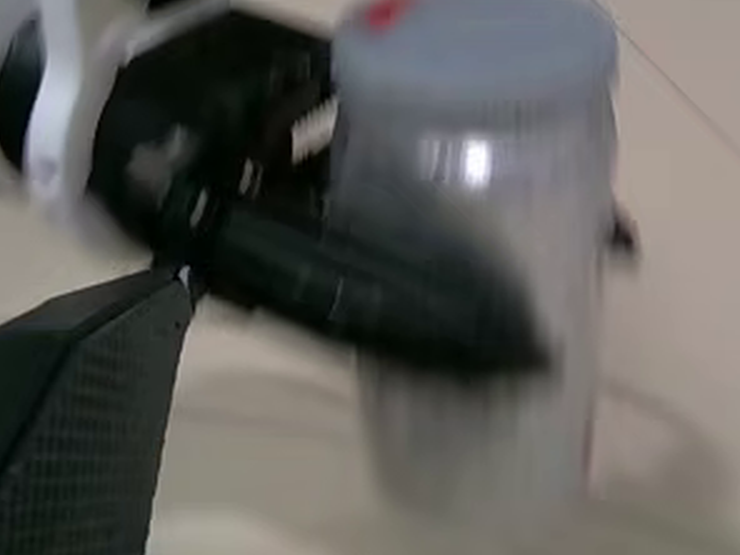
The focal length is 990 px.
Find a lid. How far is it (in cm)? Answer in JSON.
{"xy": [478, 51], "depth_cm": 17.0}
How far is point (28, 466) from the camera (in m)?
0.065
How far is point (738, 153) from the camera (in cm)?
48.8
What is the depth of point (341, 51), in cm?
17.4
